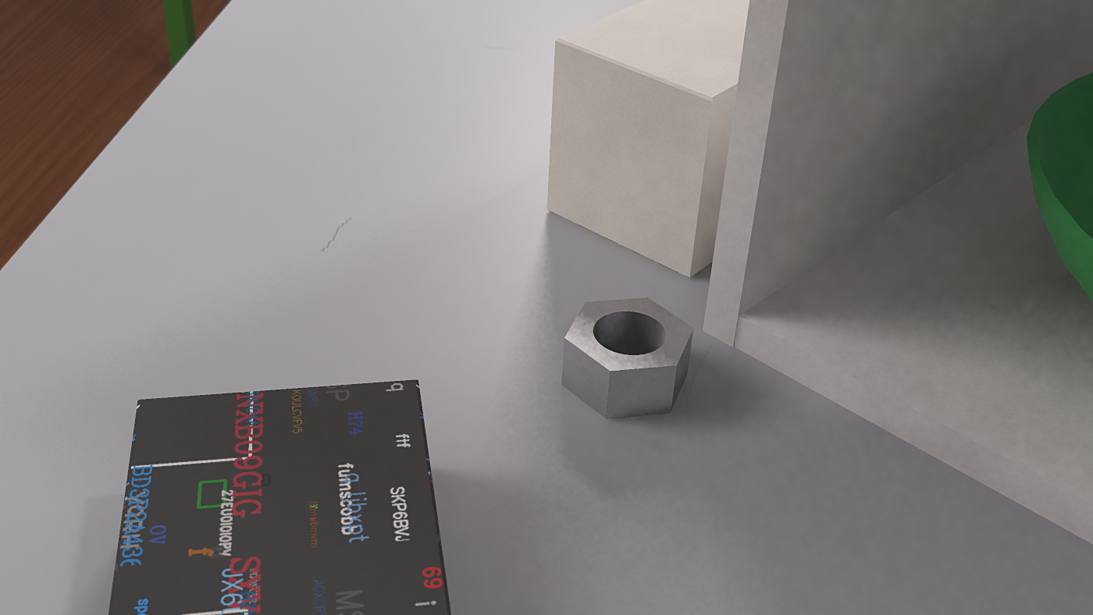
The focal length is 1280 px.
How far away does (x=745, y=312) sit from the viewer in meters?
0.38

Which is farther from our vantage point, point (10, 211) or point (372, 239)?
point (10, 211)

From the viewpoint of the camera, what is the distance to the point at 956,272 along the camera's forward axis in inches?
15.71

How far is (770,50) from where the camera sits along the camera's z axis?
32.8cm

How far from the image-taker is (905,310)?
381 mm

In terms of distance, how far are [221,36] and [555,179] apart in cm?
19.6

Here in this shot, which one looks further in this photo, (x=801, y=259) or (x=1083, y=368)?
(x=801, y=259)

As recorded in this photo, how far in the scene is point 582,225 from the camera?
0.43 metres

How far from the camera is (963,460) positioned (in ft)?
1.11

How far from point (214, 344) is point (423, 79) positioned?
186 mm

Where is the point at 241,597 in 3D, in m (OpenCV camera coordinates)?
(-0.061, 0.058, 0.257)

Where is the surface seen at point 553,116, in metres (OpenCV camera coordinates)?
(0.002, -0.062, 0.419)

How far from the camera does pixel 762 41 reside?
0.33m

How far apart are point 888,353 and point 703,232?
0.238 feet

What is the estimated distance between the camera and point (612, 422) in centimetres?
35.1

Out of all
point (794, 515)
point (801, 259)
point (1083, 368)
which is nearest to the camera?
point (794, 515)

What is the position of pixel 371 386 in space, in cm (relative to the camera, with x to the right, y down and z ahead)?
(-4.3, 1.9, 31.3)

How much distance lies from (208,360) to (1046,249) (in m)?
0.26

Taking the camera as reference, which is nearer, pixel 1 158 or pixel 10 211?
pixel 10 211

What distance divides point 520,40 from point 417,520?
32.3 cm

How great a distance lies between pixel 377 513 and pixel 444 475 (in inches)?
2.15

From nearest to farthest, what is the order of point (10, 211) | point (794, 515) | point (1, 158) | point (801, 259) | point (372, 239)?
point (794, 515)
point (801, 259)
point (372, 239)
point (10, 211)
point (1, 158)

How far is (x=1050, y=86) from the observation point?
48.8 cm
